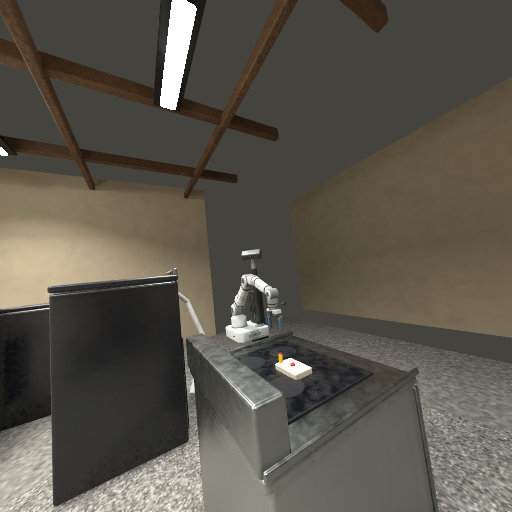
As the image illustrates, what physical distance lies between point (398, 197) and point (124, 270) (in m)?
6.512

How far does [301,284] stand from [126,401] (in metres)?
6.636

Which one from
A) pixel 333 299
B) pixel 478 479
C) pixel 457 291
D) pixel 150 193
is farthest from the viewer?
pixel 333 299

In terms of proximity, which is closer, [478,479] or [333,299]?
[478,479]

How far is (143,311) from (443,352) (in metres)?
4.226

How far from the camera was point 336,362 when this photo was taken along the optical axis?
1.182 meters

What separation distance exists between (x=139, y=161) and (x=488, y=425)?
19.020ft

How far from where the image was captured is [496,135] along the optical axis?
135.39 inches

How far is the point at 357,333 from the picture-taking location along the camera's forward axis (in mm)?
4400

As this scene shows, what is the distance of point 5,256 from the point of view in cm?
374.1

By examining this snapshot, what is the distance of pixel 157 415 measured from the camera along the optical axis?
1.817 meters

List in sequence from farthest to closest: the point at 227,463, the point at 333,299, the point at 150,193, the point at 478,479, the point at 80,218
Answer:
the point at 333,299
the point at 150,193
the point at 80,218
the point at 478,479
the point at 227,463

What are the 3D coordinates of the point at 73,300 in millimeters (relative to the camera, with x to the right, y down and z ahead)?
(-1463, 357, 1638)

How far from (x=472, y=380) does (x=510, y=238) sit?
2595 mm

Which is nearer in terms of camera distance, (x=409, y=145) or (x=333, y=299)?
(x=409, y=145)

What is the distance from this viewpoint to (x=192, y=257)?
5.404 metres

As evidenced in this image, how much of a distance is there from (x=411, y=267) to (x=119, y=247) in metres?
6.605

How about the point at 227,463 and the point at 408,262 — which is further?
the point at 408,262

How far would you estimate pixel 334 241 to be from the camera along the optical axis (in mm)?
6351

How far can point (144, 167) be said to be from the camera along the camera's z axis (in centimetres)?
398.4

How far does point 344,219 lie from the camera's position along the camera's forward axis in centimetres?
601.1

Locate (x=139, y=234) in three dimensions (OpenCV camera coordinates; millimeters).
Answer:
(-2770, -511, 4860)

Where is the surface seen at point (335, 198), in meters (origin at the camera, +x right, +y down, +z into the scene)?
(2.428, -1.756, 6.244)
